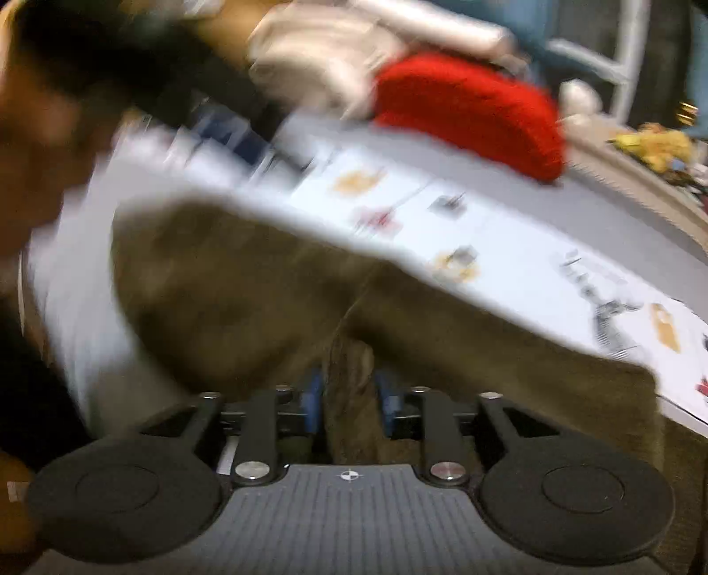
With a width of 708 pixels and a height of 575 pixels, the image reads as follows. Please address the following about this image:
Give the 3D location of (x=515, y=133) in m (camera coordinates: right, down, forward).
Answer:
(0.419, -0.415, 0.694)

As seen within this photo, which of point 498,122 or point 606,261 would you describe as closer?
point 606,261

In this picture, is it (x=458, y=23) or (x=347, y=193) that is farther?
(x=458, y=23)

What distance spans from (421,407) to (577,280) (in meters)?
0.490

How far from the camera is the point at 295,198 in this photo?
0.518 meters

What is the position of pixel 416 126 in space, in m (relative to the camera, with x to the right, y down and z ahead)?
(0.191, -0.495, 0.860)

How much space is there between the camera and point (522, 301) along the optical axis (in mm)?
384

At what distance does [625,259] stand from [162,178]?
973mm

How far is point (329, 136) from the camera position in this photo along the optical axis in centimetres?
81.6

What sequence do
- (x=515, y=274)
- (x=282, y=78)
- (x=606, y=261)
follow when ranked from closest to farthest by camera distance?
(x=515, y=274) < (x=606, y=261) < (x=282, y=78)

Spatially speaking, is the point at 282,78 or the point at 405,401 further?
the point at 282,78

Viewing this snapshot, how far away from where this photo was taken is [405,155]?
76.3 centimetres

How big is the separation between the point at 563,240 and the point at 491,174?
301mm

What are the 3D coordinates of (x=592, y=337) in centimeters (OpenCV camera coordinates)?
(31.3, 5.3, 34.3)

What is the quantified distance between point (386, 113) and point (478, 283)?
28.53 inches

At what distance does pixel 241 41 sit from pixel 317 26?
325mm

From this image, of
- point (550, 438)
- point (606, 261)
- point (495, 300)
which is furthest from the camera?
point (606, 261)

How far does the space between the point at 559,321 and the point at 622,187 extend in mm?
1123

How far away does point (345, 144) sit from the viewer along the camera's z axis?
774 millimetres

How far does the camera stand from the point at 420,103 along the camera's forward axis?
79.5 cm

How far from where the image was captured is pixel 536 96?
72.4 centimetres

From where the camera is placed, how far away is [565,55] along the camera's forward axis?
613mm

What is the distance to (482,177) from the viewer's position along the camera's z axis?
72.1 cm
